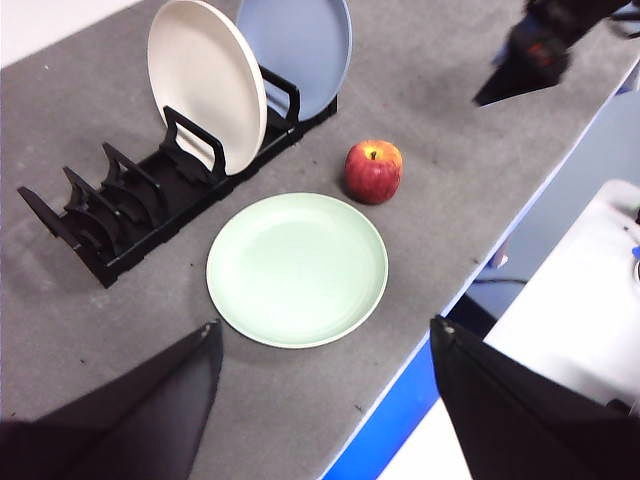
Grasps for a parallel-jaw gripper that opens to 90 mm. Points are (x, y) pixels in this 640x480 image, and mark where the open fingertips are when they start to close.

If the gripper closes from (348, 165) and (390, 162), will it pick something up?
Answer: No

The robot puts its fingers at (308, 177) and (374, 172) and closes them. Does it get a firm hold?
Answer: No

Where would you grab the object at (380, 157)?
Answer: [[336, 170], [408, 177]]

